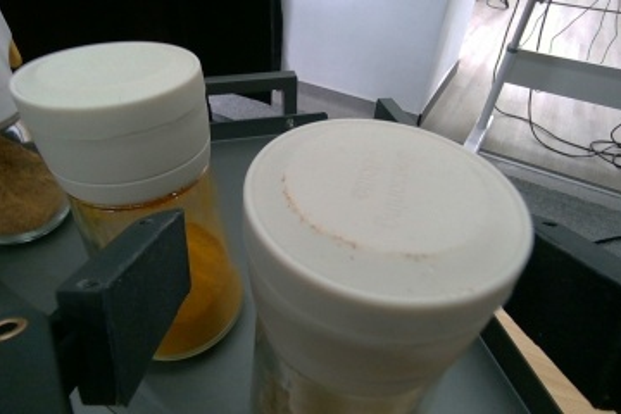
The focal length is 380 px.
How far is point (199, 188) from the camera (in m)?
0.127
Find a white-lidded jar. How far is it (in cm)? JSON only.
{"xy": [388, 230], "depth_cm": 7.3}
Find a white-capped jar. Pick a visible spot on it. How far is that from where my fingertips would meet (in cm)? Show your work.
Where the fingertips would meet: pixel (336, 229), depth ≈ 11.2 cm
White-capped jar: pixel (109, 97), depth ≈ 9.8 cm
Ahead = object depth - fingertip depth = 9.8 - 11.2 = -1.4 cm
Right of the fingertips ≈ -6.0 cm
Down from the fingertips ≈ -3.5 cm
Distance = √(ahead² + right² + down²) = √((-1.4)² + (-6.0)² + (-3.5)²) = 7.1 cm
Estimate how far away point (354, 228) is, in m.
0.073
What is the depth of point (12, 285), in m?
0.198
